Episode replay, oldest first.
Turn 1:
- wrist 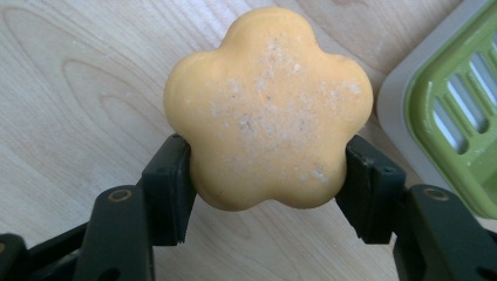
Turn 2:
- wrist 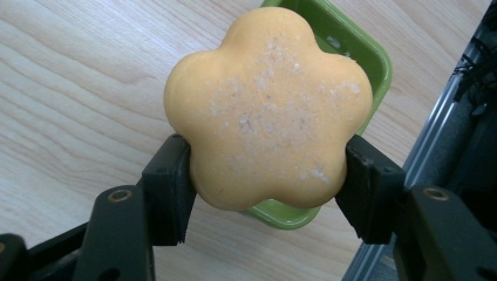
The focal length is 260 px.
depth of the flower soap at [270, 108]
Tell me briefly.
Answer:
Maybe 6.9 centimetres.
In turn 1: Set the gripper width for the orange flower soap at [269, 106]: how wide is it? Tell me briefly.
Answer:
5.9 centimetres
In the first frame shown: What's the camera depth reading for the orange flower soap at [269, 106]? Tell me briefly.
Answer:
About 7.0 centimetres.
